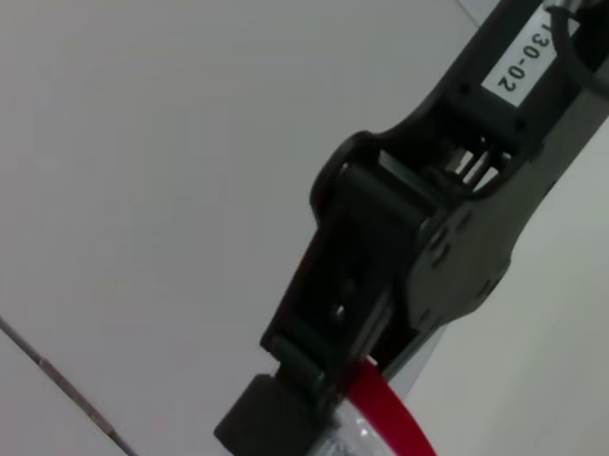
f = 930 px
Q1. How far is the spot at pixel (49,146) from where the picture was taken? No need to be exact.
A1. 42 cm.

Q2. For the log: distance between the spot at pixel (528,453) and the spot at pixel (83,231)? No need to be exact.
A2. 22 cm.

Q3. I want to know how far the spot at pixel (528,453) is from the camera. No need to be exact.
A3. 42 cm.

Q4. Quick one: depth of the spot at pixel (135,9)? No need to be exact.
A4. 46 cm.

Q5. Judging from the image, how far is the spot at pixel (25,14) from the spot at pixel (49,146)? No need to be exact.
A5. 6 cm.

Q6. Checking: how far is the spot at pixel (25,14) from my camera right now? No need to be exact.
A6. 43 cm.

